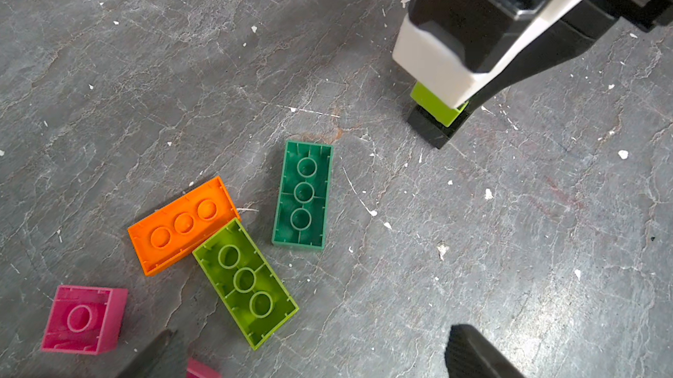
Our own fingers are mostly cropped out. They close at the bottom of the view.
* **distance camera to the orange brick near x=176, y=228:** 219 mm
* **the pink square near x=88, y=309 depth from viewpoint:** 194 mm
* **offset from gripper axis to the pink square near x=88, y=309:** left 129 mm, then down 71 mm
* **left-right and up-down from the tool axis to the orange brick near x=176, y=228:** left 89 mm, then down 48 mm
